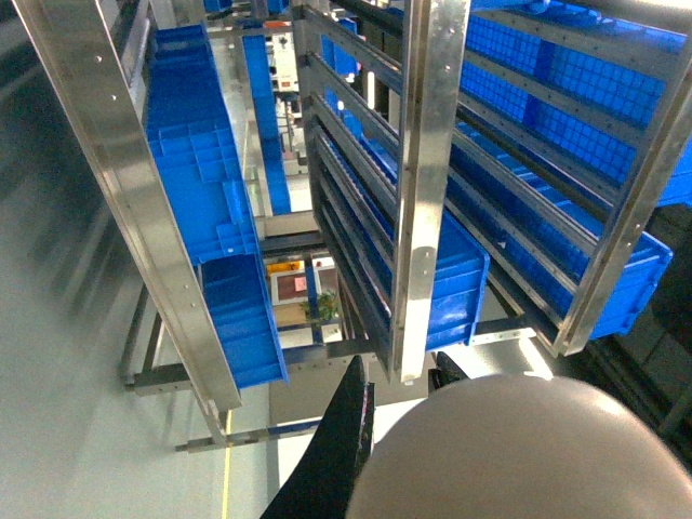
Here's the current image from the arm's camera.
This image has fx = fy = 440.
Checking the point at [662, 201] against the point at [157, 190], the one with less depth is the point at [157, 190].
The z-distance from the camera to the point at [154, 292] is 36.1 inches.
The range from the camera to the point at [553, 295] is 54.7 inches.
